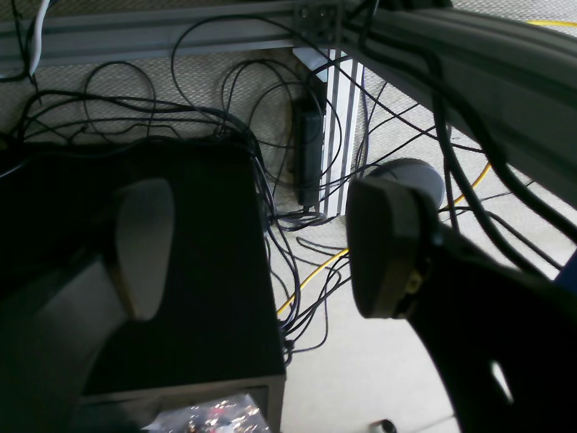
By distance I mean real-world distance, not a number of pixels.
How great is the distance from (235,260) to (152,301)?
27.4cm

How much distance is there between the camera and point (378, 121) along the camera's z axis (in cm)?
67.3

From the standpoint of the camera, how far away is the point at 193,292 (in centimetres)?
32.7

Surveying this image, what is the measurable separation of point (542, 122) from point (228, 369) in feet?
0.89

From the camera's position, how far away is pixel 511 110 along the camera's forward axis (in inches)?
7.82

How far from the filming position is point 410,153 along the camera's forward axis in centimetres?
72.8

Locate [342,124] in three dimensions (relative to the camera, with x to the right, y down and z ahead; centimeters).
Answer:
(10.1, -17.4, 63.1)

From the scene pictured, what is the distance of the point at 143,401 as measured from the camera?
258mm

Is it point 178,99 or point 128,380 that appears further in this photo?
point 178,99

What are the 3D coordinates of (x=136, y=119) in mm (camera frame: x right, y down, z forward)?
(-291, -185, 610)

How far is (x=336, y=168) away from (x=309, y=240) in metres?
0.21

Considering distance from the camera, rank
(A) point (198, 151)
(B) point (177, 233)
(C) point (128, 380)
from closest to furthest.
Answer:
(C) point (128, 380) → (B) point (177, 233) → (A) point (198, 151)

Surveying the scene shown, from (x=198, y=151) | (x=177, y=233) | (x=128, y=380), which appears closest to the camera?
(x=128, y=380)

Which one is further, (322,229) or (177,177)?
(322,229)

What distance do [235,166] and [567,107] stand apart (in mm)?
444

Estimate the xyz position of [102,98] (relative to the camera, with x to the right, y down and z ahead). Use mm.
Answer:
(-341, -215, 578)

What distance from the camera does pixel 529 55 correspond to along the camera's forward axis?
0.19m

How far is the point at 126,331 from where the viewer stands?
0.29 meters

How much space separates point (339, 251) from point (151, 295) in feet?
2.50

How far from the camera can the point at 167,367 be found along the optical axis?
0.27 m

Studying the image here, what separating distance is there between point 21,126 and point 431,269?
2.471ft

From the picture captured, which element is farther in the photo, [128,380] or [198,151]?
[198,151]

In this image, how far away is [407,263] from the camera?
81mm
